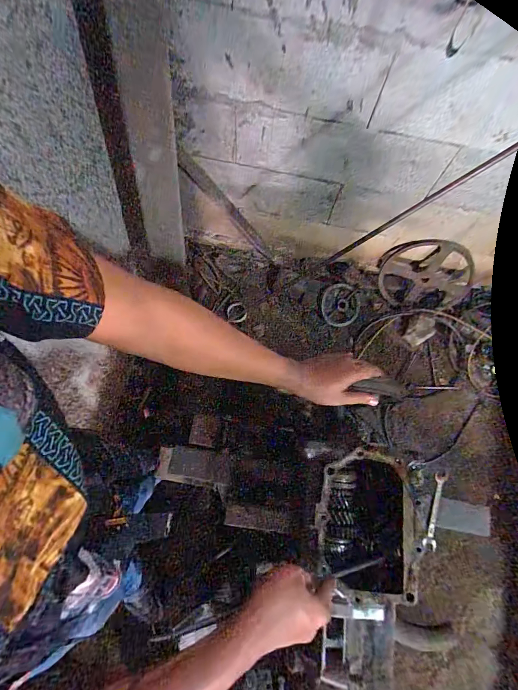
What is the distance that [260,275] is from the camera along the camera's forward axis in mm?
1411

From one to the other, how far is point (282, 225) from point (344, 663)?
1.174 meters

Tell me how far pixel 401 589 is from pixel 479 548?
1.056 m

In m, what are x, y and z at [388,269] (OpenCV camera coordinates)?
(0.522, -0.305, 1.376)

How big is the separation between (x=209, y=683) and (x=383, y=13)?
993mm

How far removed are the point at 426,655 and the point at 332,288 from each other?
132.5 centimetres

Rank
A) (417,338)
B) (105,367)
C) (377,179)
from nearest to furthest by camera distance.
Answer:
(377,179) < (105,367) < (417,338)

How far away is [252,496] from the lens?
0.646 metres

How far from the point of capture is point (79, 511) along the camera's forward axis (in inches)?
11.89

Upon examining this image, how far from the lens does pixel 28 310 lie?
242mm

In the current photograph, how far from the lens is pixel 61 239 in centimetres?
25.0

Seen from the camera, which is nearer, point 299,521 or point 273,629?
point 273,629

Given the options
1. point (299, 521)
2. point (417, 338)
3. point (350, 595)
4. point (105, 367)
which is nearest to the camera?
point (350, 595)

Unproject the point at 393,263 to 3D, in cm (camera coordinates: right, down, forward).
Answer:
(53.0, -32.1, 134.0)

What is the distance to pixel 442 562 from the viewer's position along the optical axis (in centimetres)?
126.4

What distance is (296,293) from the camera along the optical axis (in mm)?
1402

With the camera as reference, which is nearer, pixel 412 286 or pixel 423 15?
pixel 423 15

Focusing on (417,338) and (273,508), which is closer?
(273,508)

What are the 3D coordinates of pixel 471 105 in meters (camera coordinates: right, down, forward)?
(0.472, -0.534, 0.758)

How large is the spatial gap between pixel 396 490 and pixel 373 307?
94.5cm

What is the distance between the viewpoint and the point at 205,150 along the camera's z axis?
102.4 centimetres

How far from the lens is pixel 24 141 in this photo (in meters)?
0.635

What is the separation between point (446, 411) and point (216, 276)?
107.3 centimetres
